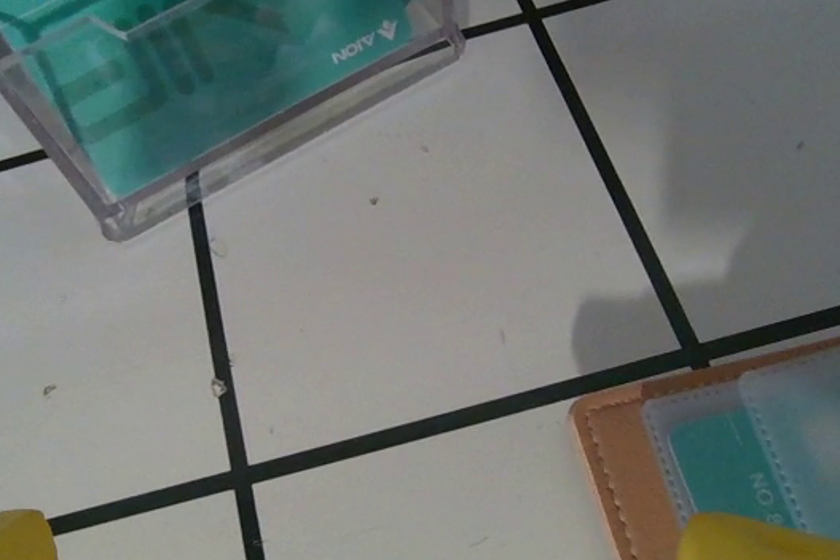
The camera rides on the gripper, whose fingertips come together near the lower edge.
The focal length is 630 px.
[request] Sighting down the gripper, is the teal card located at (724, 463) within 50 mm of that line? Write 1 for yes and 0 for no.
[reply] 0
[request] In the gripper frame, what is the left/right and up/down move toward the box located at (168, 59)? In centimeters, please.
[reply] To line the gripper up with the box located at (168, 59) in its own frame, it should move 4.3 cm to the left and 6.1 cm up.
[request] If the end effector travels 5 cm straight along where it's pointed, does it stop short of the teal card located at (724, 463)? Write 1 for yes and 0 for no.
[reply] 0
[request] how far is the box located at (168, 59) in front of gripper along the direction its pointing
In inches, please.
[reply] The box located at (168, 59) is 3.2 in ahead.
